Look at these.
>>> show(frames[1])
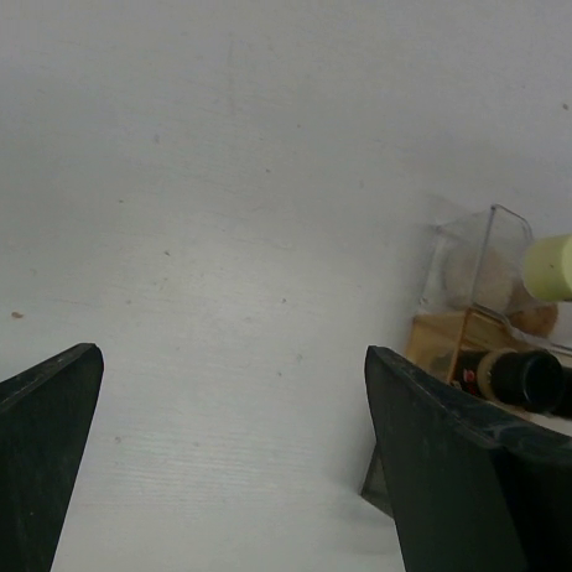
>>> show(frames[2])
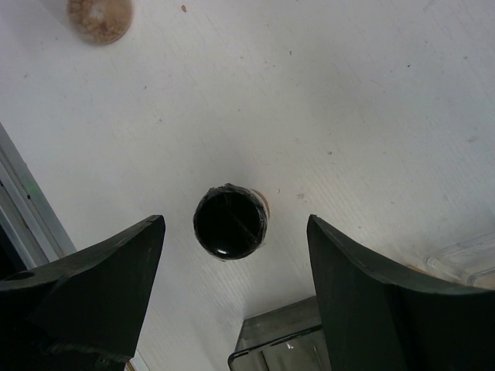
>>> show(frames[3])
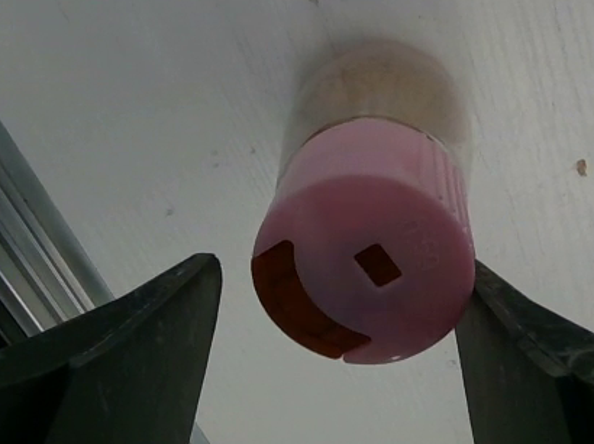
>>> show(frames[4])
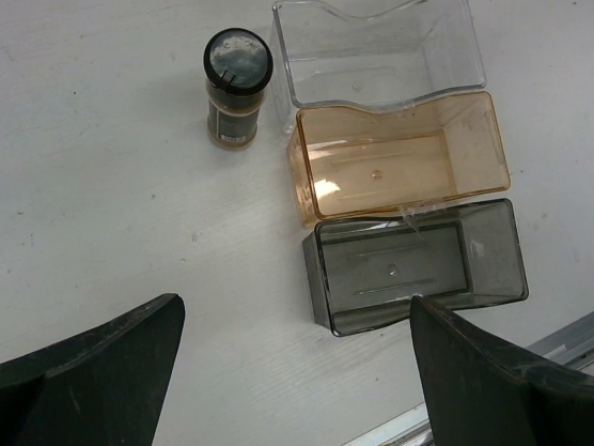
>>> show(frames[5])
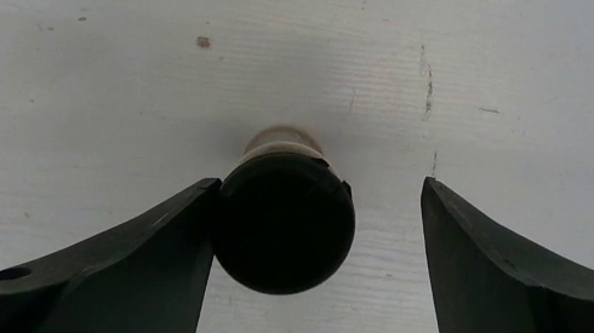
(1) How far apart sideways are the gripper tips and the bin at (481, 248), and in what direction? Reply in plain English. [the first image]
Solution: The side-to-side move that centers the gripper on the bin at (481, 248) is 18 centimetres to the right.
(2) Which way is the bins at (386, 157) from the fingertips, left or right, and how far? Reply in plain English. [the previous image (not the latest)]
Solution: The left/right gap between the gripper fingers and the bins at (386, 157) measures 7 centimetres to the right.
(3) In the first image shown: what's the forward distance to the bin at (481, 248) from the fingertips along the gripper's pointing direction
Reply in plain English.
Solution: Along where the gripper points, the separation between its tips and the bin at (481, 248) is 18 centimetres.
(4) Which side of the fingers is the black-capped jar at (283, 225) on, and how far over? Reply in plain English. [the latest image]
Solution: Measured left/right from the fingertips, the black-capped jar at (283, 225) sits 1 centimetre to the left.
